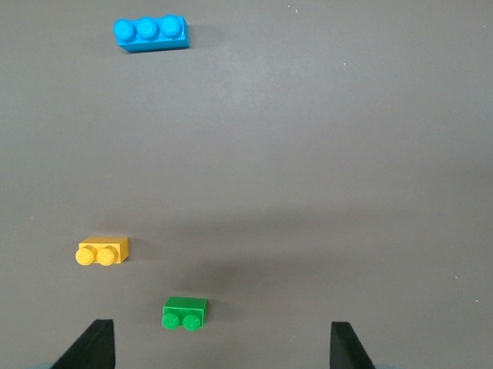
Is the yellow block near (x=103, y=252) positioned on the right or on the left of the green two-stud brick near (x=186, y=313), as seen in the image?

left

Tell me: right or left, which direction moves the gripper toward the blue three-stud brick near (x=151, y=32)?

left

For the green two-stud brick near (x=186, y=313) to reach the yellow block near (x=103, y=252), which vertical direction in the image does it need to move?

up

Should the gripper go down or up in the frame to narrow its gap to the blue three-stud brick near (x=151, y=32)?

up

